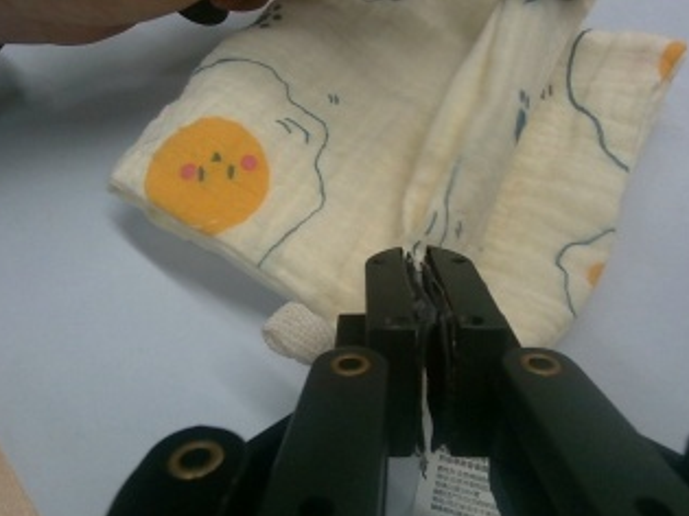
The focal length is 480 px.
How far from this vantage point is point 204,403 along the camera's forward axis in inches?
5.49

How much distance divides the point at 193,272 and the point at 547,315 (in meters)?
0.111

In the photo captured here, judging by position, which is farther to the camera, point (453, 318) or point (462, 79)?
point (462, 79)

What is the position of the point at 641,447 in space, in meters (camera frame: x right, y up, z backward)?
(0.033, -0.021, -0.051)

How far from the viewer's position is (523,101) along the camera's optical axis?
0.131m

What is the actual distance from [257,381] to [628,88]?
0.461 feet

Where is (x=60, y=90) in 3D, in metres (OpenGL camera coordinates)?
(-0.123, 0.073, -0.213)

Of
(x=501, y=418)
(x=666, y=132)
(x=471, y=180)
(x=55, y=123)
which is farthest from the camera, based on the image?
(x=55, y=123)

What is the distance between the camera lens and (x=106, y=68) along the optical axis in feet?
0.712

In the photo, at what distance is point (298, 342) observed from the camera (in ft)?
0.346

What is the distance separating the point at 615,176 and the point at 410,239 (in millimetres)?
59

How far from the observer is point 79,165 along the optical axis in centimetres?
18.9

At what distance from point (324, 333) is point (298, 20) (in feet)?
0.374

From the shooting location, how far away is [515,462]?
0.208ft

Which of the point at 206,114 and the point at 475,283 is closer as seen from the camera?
the point at 475,283

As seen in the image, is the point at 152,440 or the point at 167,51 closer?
the point at 152,440

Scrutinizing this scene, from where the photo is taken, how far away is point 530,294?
0.352ft

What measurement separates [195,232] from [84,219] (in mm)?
62

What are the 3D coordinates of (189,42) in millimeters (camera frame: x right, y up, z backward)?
(-70, 98, -220)

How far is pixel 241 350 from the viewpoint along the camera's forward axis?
146 mm

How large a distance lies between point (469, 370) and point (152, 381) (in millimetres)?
106

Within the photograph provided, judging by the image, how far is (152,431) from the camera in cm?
13.7

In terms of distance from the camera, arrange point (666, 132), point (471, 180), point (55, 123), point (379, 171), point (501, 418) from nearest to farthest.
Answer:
point (501, 418) < point (471, 180) < point (379, 171) < point (666, 132) < point (55, 123)
